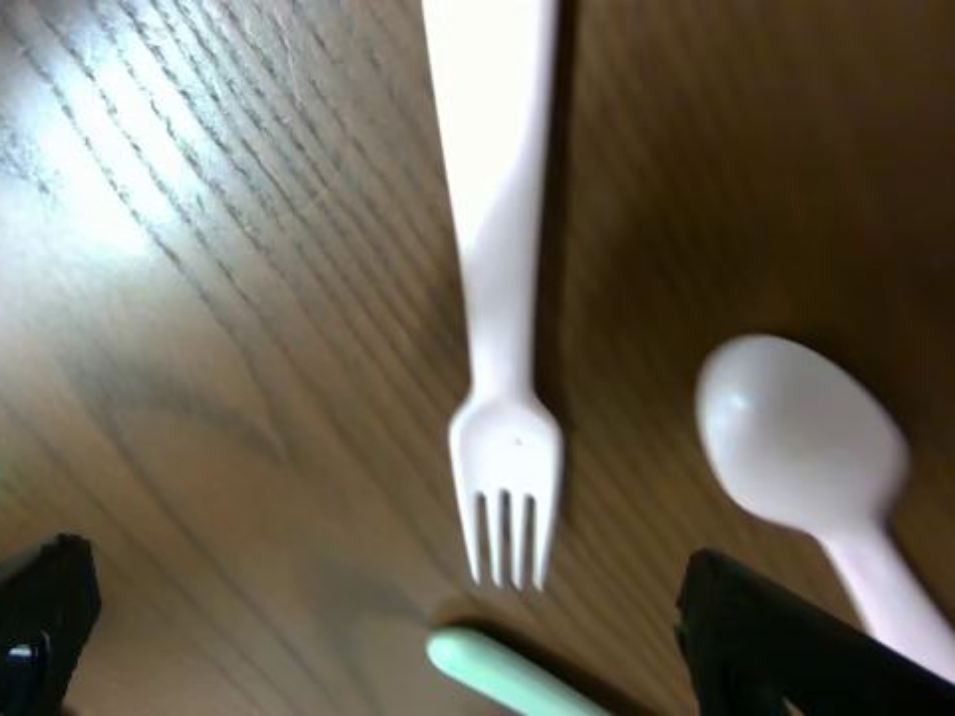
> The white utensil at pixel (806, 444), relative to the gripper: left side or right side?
right
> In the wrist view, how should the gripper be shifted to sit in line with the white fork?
0.019m to the right / 0.075m up
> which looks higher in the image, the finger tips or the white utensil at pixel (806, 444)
the white utensil at pixel (806, 444)
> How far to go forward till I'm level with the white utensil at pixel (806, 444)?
around 0.045m
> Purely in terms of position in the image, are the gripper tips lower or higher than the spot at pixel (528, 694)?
higher
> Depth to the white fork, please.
around 0.111m
